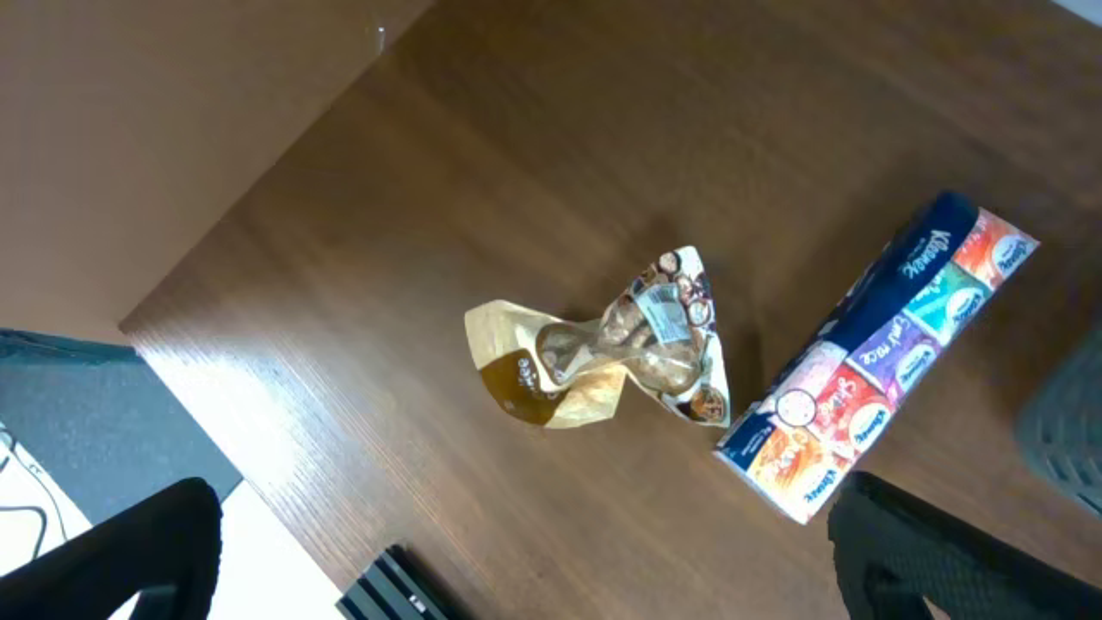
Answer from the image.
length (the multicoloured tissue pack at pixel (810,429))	264 mm
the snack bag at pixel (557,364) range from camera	443 mm
